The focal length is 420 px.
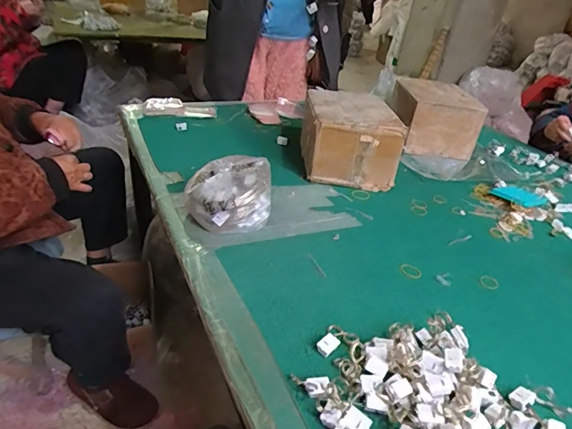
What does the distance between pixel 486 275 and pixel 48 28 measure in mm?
2667

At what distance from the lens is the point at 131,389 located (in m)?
1.020

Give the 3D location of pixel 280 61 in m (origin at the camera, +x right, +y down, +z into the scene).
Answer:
(-0.020, -0.527, 1.448)

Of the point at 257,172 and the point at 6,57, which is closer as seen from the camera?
the point at 257,172

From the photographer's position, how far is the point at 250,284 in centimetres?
65.1

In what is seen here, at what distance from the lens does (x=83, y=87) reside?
2.504m

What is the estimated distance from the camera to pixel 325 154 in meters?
0.935

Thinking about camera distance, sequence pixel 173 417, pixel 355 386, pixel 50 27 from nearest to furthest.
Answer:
pixel 355 386, pixel 173 417, pixel 50 27

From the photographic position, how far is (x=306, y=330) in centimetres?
57.6

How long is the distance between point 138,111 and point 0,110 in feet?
1.181

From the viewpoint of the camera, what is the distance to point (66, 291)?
70.2cm

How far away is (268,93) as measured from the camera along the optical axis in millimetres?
1534

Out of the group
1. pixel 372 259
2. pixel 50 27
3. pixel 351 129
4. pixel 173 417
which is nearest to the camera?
pixel 372 259

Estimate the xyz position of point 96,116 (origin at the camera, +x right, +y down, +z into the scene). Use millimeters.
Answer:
(-1181, -612, 2616)

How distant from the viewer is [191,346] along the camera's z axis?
1.248 metres

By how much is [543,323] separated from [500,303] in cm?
6.5

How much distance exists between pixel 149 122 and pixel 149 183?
41.1 cm

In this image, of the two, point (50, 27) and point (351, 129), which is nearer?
point (351, 129)

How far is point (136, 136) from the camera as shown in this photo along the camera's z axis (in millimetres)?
1104

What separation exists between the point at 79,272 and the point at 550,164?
1.277 m

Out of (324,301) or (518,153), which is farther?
(518,153)

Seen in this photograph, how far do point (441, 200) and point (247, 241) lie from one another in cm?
48.8

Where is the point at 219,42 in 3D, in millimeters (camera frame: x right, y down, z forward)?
(-233, -601, 1463)
